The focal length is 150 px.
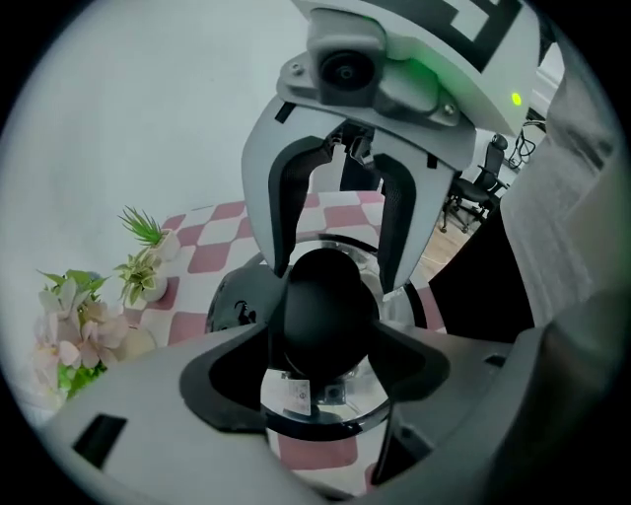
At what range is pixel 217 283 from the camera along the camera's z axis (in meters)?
0.202

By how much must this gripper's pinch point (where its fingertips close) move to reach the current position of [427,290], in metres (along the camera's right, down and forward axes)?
(0.159, 0.008, 0.081)

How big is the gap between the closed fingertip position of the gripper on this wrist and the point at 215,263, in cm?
21.5

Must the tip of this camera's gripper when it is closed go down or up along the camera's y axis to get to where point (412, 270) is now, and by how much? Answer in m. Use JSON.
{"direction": "up", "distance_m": 0.037}

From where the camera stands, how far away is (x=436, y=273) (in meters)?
1.026

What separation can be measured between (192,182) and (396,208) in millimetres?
480

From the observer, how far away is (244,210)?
30.8 centimetres

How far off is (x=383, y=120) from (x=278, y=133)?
6.3 centimetres

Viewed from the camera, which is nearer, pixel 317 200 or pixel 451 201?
pixel 317 200

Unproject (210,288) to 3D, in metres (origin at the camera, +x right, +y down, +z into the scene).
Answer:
(-0.163, 0.059, 0.197)

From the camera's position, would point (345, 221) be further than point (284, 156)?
Yes

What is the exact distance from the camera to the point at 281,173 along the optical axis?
9.0 cm

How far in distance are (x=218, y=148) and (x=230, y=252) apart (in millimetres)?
312

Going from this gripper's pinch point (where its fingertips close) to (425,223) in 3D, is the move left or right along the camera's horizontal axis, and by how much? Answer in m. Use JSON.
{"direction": "right", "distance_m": 0.069}

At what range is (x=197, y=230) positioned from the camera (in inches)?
10.89

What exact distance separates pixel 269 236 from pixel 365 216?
9.03 inches

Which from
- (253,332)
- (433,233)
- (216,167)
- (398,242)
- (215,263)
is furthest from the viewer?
(433,233)

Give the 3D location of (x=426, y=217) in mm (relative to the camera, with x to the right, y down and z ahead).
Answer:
(76, -23, 88)

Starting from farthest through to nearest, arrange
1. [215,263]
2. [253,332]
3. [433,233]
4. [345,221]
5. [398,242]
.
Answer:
[433,233], [345,221], [215,263], [398,242], [253,332]

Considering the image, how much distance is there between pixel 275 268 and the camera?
0.379 ft

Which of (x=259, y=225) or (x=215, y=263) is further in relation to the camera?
(x=215, y=263)

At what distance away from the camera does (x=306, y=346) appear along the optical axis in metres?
0.071

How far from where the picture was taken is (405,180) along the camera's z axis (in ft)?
0.271

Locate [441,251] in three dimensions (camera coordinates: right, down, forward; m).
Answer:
(1.166, 0.010, 1.155)

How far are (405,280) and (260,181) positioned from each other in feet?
0.438

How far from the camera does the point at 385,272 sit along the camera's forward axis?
11.3cm

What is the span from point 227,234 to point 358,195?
0.296m
